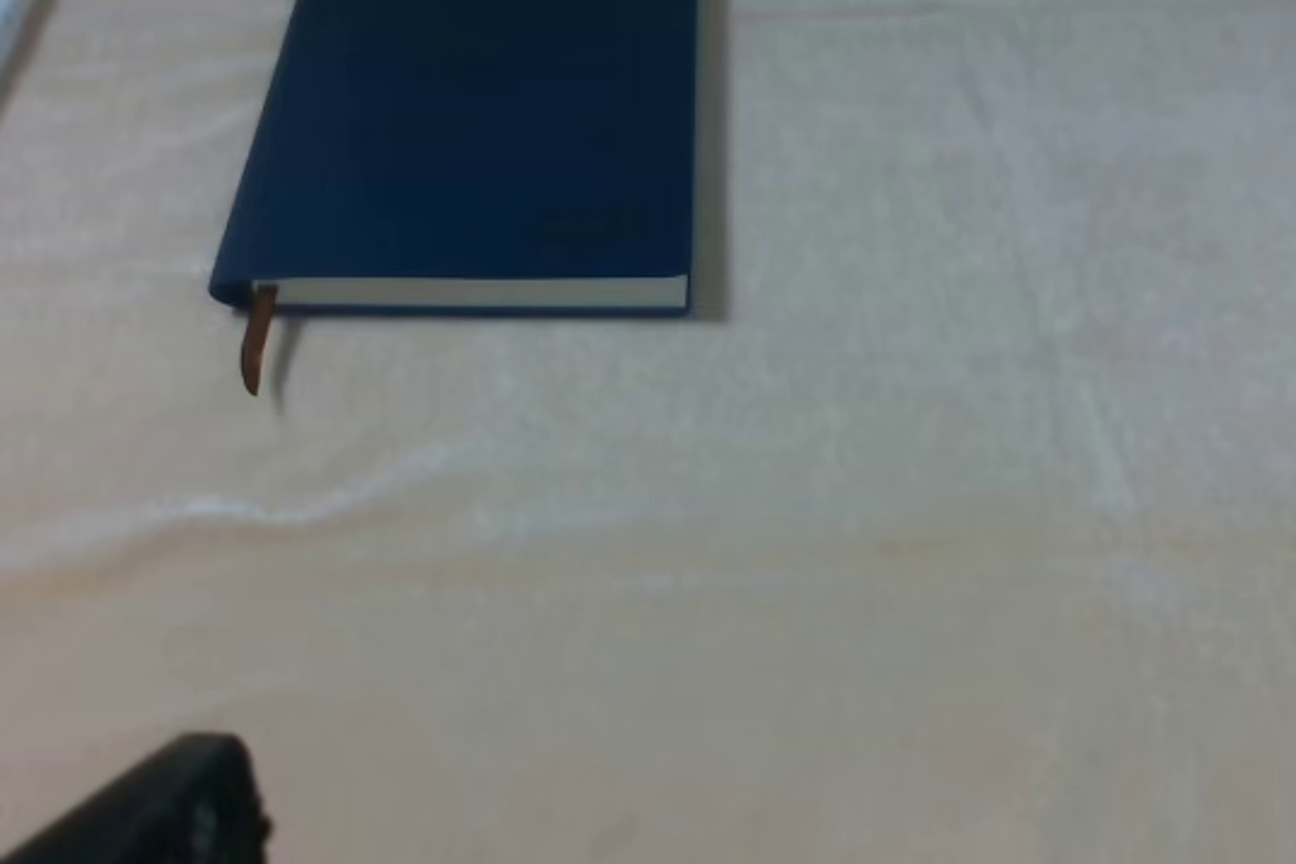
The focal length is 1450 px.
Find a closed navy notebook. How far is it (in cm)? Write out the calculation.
Pixel: (471, 102)
Endpoints: (250, 155), (696, 148)
Apparent size = √((696 − 250)² + (155 − 148)²) = 446 px
Actual size ≈ 15.6 cm
Depth = focal length × actual size / apparent size = 1450 × 15.6 / 446 = 50.7 cm
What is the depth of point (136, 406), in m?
0.464
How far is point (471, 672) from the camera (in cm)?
40.9
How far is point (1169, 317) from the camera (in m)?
0.500
